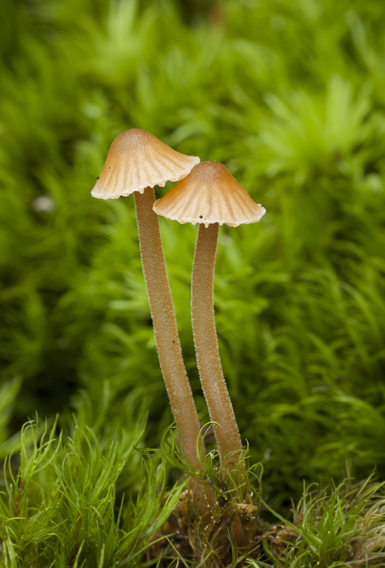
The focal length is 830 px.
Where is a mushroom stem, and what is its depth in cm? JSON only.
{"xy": [166, 324], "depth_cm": 11.4}
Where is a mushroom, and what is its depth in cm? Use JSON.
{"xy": [140, 179], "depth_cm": 10.4}
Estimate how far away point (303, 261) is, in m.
0.151
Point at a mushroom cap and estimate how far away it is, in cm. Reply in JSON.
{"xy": [209, 199], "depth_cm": 10.5}
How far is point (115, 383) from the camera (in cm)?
14.7
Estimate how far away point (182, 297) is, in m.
0.145
